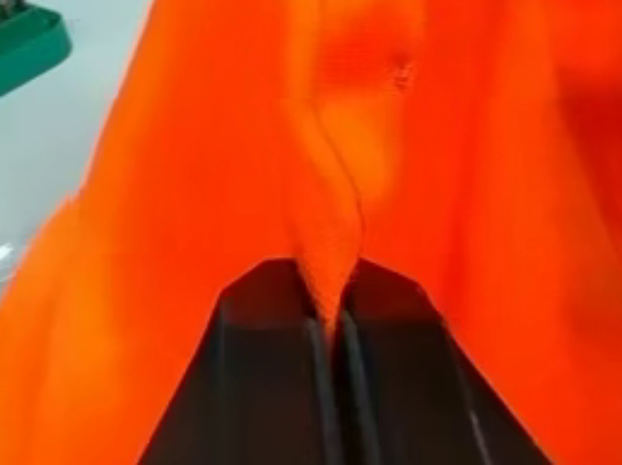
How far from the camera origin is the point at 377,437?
68mm

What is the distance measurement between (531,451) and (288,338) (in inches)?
0.78

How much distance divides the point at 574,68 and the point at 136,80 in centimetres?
6.0

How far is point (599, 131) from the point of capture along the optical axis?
11.6 cm

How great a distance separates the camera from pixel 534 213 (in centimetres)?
11.9

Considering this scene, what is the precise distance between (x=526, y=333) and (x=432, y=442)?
0.056 m

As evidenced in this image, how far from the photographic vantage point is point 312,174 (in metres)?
0.092

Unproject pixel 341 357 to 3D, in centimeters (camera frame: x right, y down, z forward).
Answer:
(0.2, 1.0, 7.8)

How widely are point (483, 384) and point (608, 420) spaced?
0.050 metres

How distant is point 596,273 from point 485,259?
13mm

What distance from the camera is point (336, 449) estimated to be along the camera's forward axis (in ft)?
0.219

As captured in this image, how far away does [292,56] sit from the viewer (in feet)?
0.319

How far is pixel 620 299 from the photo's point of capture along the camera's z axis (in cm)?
11.8

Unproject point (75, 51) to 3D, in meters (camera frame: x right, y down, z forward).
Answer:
(-0.094, -0.072, 0.374)

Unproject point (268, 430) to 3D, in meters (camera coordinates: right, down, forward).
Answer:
(-0.003, 0.014, 0.066)

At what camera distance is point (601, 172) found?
0.385 ft

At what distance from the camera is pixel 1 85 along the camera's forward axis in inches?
13.88
